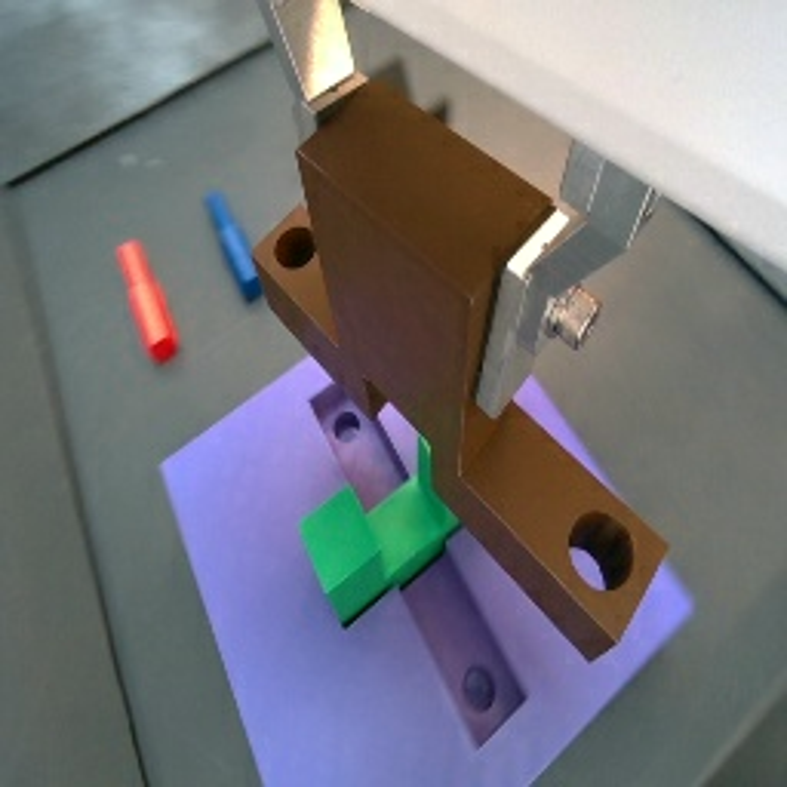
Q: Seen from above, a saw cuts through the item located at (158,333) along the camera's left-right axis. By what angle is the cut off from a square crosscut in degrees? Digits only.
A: 29
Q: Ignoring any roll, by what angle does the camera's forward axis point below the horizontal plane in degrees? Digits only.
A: 60
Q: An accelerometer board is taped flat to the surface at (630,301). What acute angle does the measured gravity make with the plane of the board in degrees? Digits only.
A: 90
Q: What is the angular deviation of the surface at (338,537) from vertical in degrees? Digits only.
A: 89
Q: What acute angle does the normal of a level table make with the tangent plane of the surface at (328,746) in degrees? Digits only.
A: 89
